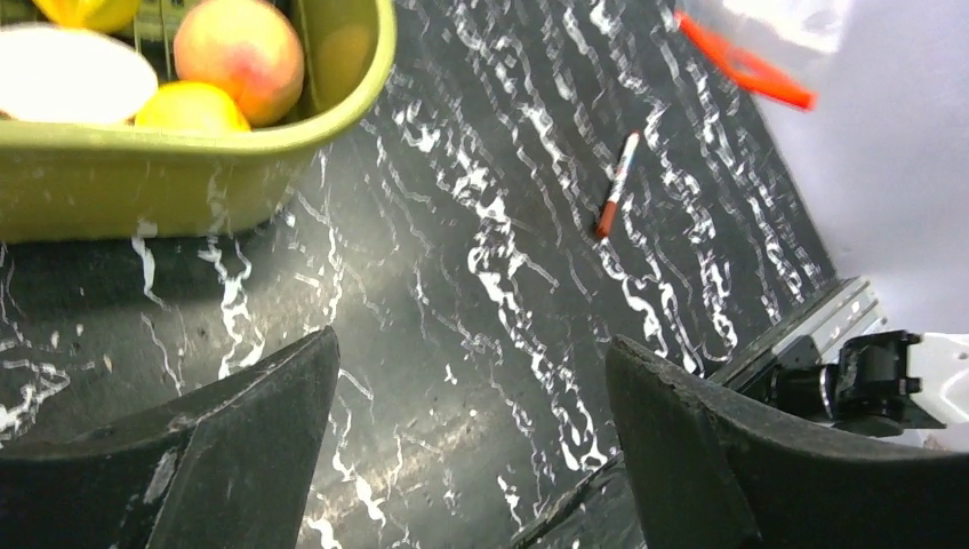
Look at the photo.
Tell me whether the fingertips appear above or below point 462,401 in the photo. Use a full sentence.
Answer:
The fingertips appear above point 462,401 in the photo.
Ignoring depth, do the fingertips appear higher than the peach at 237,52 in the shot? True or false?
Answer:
False.
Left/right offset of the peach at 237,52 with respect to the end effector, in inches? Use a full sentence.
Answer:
The lateral offset of the peach at 237,52 from the gripper fingertips is 5.1 inches left.
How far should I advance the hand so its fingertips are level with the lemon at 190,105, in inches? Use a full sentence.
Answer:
The remaining forward travel before the fingers are even with the lemon at 190,105 is 5.9 inches.
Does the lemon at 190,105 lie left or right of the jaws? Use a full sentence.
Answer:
From the hand's current position, the lemon at 190,105 is to the left.
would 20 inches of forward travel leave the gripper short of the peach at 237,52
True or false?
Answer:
false
